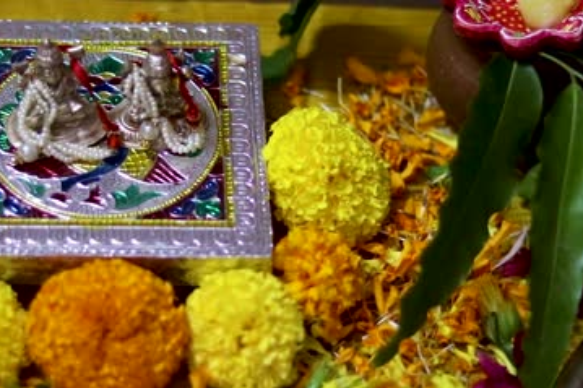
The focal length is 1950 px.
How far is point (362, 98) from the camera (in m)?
0.97
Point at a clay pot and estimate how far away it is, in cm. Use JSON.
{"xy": [453, 68], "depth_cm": 91.3}
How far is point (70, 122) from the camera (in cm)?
88.9
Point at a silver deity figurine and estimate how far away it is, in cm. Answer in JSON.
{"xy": [54, 112], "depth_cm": 88.3}
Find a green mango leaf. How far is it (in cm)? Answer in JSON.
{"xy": [562, 236], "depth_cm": 79.8}
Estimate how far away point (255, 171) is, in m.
0.90
